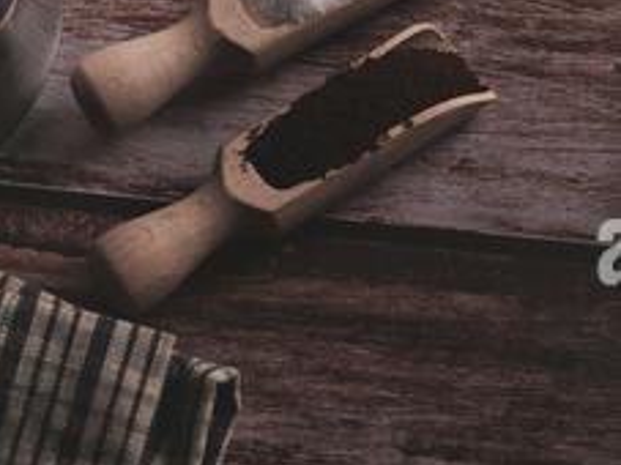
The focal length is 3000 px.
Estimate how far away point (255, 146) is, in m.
1.085
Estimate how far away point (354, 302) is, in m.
1.079
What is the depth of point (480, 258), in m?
1.083
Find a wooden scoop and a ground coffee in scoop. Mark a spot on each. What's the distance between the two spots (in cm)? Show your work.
Wooden scoop: pixel (296, 162), depth ≈ 108.2 cm
Ground coffee in scoop: pixel (359, 110), depth ≈ 108.9 cm
Offset across the image ≈ 2.9 cm
Depth offset = 108.9 − 108.2 = 0.7 cm
Straight-line distance = √(offset across the image² + depth offset²) = √(2.9² + 0.7²) = 3.0 cm
